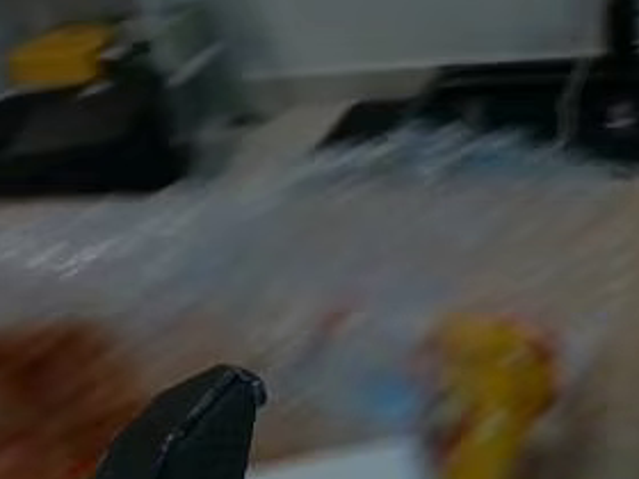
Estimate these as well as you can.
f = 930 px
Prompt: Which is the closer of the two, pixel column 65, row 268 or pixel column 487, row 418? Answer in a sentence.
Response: Pixel column 487, row 418 is the nearer one.

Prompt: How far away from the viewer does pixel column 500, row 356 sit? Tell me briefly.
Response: Depth: 0.239 m.

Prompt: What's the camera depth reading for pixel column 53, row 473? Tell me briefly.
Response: Somewhere near 0.248 m.

